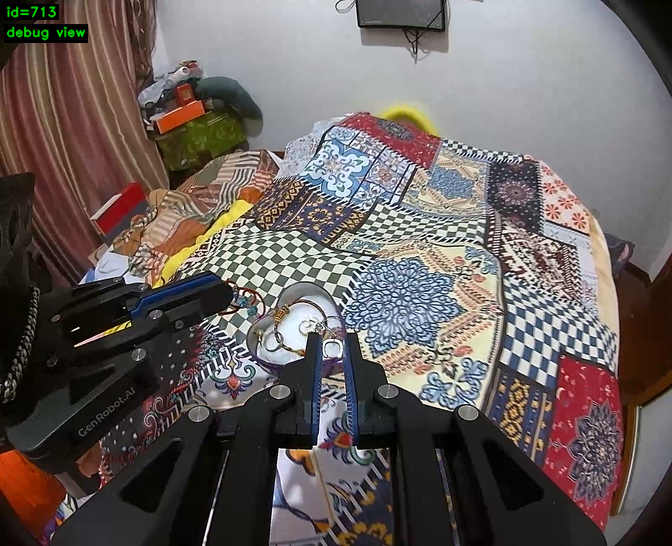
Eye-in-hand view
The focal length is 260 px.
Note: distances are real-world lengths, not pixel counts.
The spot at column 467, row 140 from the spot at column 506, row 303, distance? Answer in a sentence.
I get 118.4 centimeters.
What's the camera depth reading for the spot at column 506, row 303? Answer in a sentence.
The spot at column 506, row 303 sits about 22.4 centimeters away.
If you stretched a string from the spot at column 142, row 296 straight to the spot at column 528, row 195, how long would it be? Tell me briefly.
Just about 67.4 centimeters.
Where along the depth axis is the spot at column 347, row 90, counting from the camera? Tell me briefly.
Maybe 108.3 centimeters.
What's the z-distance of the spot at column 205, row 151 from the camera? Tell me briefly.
Depth: 102.1 centimeters.
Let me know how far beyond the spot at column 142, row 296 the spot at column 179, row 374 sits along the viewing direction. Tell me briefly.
12.3 centimeters behind.
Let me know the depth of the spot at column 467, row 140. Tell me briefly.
Estimated at 102.0 centimeters.
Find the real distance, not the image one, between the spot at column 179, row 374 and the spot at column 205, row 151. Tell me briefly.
Estimated: 112.7 centimeters.
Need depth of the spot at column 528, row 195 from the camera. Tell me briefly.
Roughly 43.7 centimeters from the viewpoint.
